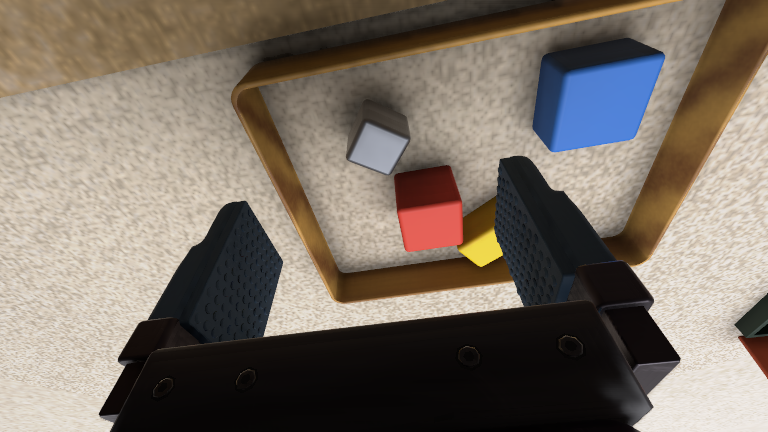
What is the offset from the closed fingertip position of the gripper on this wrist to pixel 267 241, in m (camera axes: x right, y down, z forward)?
(-0.046, 0.010, 0.003)

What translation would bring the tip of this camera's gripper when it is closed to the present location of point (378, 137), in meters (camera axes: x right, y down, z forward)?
(0.000, -0.041, 0.035)

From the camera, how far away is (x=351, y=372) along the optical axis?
2.38 inches

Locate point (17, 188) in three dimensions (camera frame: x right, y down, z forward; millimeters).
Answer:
(-242, -18, 212)

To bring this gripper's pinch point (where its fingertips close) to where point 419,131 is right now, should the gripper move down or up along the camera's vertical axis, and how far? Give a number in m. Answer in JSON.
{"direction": "up", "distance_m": 0.051}

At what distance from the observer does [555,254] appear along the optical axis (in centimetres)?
8.0

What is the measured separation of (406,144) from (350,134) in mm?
35

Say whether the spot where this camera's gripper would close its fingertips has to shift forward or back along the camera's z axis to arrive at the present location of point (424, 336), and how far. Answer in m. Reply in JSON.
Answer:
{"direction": "back", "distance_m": 0.068}

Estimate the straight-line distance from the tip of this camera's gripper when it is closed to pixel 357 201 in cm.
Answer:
9.8

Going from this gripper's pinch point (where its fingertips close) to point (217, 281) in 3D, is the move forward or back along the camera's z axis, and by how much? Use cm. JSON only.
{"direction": "back", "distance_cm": 3.2}

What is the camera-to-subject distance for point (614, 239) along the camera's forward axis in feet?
0.845

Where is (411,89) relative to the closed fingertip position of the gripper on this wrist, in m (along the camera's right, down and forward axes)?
(0.018, -0.069, 0.044)

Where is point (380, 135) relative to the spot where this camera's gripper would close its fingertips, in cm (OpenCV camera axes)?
(0.1, -4.2, 3.4)

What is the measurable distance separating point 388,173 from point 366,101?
4.1 cm

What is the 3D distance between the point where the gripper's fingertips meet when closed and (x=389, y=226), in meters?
0.114

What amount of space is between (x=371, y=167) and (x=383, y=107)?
1.35 inches

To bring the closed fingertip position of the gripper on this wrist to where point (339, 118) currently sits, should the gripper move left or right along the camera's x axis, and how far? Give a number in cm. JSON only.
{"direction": "left", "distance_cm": 2.3}

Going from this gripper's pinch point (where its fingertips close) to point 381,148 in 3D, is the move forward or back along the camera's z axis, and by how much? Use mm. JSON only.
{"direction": "forward", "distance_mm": 39}

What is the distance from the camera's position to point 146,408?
0.062m

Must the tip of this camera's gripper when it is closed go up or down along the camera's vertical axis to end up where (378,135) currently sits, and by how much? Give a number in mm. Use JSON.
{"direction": "up", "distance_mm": 42}
